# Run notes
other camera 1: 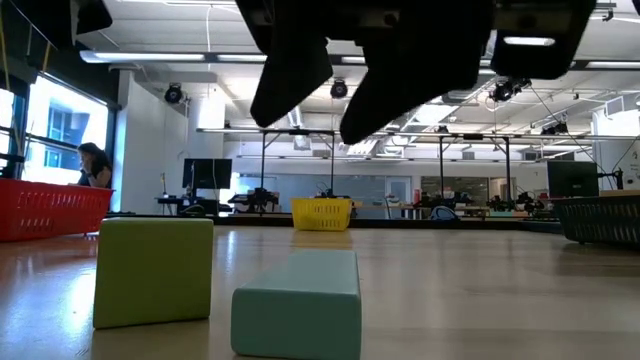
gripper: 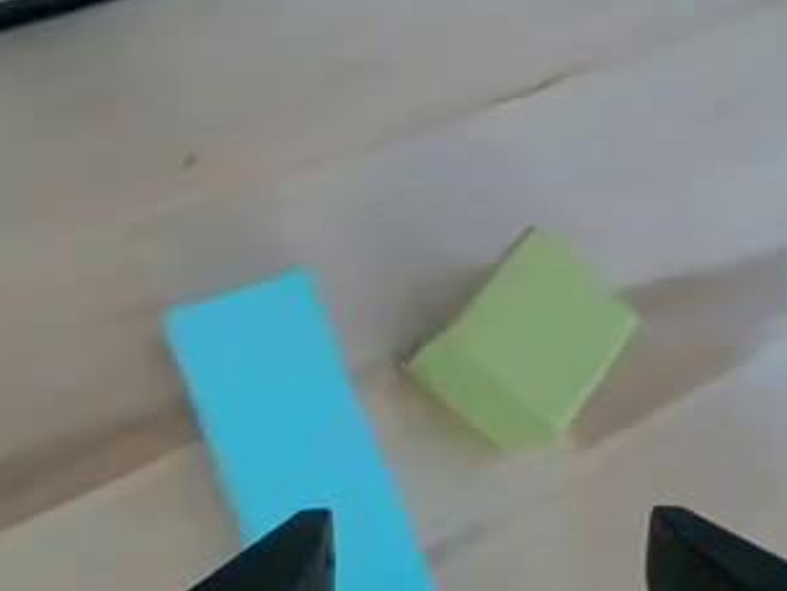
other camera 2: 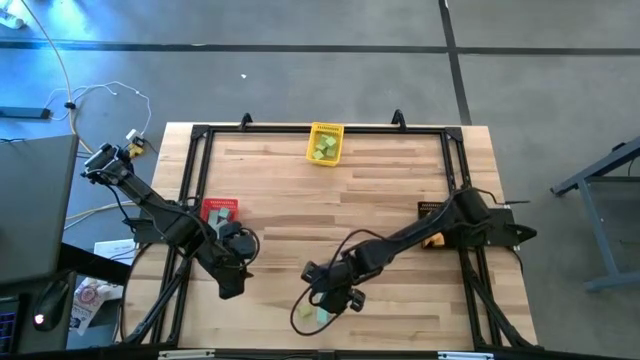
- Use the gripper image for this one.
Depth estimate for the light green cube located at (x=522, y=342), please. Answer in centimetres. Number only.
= 15.9
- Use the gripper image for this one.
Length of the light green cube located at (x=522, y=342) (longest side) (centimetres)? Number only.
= 4.1
